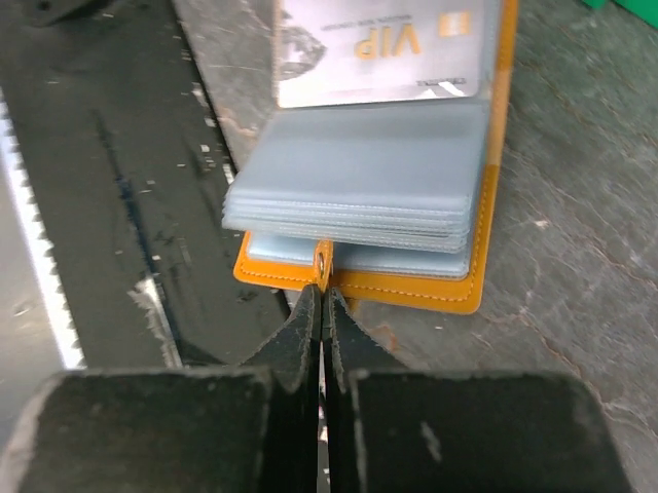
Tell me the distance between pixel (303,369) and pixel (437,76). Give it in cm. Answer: The distance is about 12.7cm.
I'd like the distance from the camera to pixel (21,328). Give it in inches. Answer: Maybe 8.8in.
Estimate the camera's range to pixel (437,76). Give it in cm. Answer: It's about 15.5cm away.
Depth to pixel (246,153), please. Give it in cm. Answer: About 21.1cm.
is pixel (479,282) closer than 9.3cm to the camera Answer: no
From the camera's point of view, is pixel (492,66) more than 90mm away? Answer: yes
